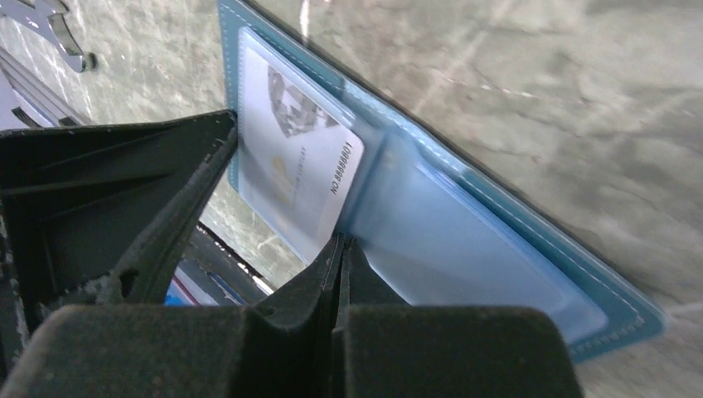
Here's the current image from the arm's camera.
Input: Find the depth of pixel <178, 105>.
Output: Looks like 19.8 centimetres.
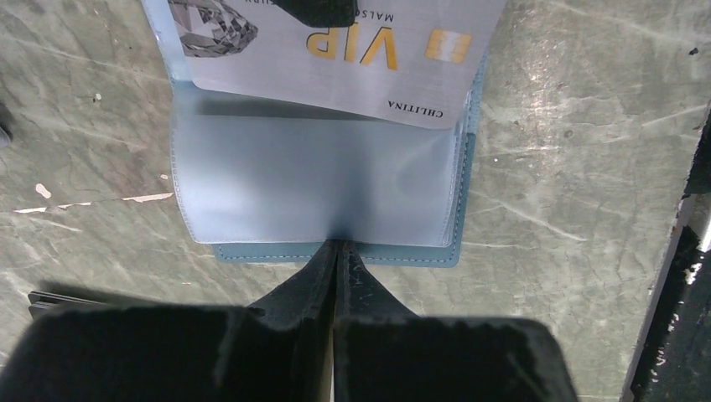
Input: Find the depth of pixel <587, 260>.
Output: Looks like 14.6 centimetres.
